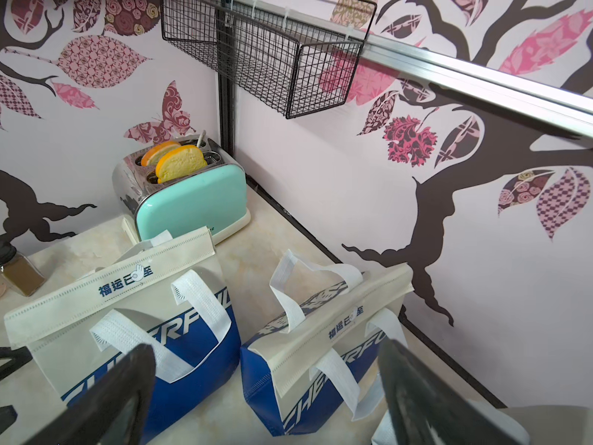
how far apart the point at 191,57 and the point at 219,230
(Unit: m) Around 0.394 metres, point to point.
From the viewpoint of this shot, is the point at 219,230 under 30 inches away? Yes
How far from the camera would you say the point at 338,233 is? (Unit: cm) Maybe 64.2 centimetres.
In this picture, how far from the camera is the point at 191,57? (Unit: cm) The camera is 56.2 centimetres from the point at 191,57.
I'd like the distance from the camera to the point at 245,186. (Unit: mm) Its depth is about 558 millimetres.
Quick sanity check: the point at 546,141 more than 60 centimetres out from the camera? No
